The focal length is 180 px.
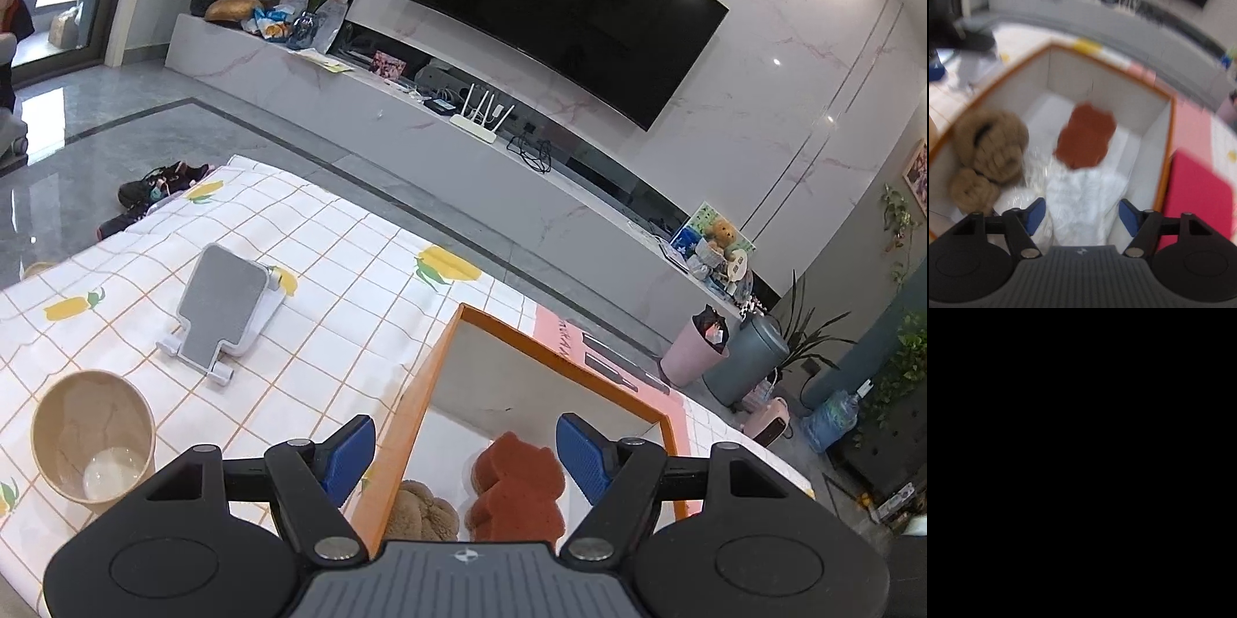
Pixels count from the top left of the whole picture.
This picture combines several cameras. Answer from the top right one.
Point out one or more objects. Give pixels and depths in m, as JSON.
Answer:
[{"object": "orange-edged box", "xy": [1166, 151], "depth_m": 0.182}, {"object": "white soft toy", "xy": [1085, 201], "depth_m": 0.214}]

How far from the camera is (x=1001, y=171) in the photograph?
188mm

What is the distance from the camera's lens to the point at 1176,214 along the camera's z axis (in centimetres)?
14.2

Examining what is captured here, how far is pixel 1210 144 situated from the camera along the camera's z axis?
381mm

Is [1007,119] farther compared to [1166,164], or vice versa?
[1007,119]

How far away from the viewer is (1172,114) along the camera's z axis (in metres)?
0.215

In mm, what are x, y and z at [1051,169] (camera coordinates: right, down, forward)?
(-42, 21, 237)

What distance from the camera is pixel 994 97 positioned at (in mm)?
186

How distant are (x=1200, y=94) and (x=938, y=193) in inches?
71.21

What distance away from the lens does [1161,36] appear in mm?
1167

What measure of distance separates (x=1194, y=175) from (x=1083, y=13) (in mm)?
1734

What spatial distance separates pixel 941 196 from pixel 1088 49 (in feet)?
1.577

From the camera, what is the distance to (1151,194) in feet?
0.546

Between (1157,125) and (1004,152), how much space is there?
218 millimetres

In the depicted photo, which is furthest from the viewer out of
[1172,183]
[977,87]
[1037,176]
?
[977,87]

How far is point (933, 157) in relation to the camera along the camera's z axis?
129 millimetres

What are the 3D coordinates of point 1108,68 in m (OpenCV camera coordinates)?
(0.038, -0.130, 0.245)

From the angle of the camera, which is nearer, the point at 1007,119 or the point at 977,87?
the point at 1007,119
